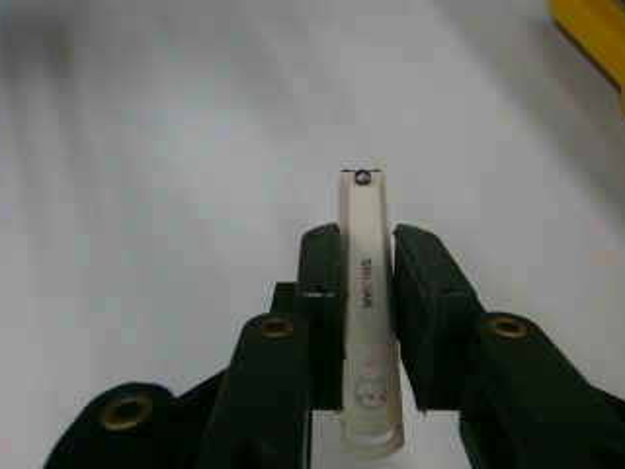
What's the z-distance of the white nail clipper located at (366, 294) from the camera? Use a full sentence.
The distance between the lens and the white nail clipper located at (366, 294) is 8.2 cm.
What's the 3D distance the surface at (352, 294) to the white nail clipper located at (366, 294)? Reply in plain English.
Straight-line distance, the surface at (352, 294) to the white nail clipper located at (366, 294): 0.3 cm.
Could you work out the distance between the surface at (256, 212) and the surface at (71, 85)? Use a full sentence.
The estimated distance from the surface at (71, 85) to the surface at (256, 212) is 12.9 cm.
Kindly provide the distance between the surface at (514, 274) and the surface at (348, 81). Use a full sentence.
The surface at (514, 274) and the surface at (348, 81) are 12.5 cm apart.
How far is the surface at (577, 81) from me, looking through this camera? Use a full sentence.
From the lens, the surface at (577, 81) is about 21.0 cm away.
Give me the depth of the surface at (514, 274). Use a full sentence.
The surface at (514, 274) appears at a camera distance of 16.7 cm.
